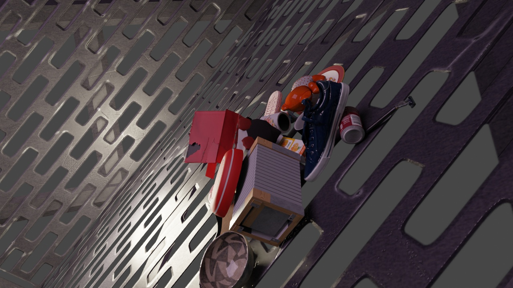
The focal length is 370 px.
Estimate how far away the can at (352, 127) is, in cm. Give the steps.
Edge pixels: (345, 107), (357, 143)
Real size parallel to the image plane ≈ 10.7 cm
Apparent size = √((357 − 345)² + (143 − 107)²) = 38 px
Depth = focal length × real size ÷ apparent size = 370 × 10.7 ÷ 38 = 104.2 cm
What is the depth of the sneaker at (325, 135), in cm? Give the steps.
Edge pixels: (333, 81), (304, 180)
Real size parallel to the image plane ≈ 28.9 cm
Apparent size = √((333 − 304)² + (180 − 81)²) = 103 px
Depth = focal length × real size ÷ apparent size = 370 × 28.9 ÷ 103 = 103.8 cm
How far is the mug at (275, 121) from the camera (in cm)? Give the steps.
Edge pixels: (263, 116), (287, 132)
Real size parallel to the image plane ≈ 10.2 cm
Apparent size = √((287 − 263)² + (132 − 116)²) = 29 px
Depth = focal length × real size ÷ apparent size = 370 × 10.2 ÷ 29 = 130.1 cm
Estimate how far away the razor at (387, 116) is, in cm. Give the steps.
Edge pixels: (365, 131), (413, 100)
Real size parallel to the image plane ≈ 15.1 cm
Apparent size = √((413 − 365)² + (131 − 100)²) = 57 px
Depth = focal length × real size ÷ apparent size = 370 × 15.1 ÷ 57 = 98.0 cm
